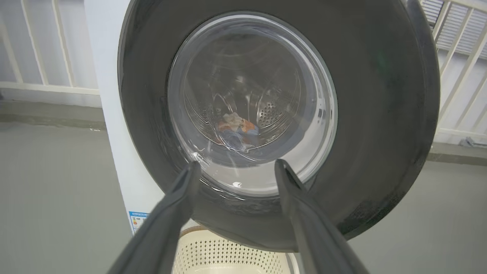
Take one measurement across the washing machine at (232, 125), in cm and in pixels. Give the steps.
Real size ≈ 52.3 cm
Edge pixels: (106, 125), (435, 125)
Apparent size = 435 - 106 = 329 px
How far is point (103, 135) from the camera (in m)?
1.04
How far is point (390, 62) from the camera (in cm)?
18.1
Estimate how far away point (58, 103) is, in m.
1.09
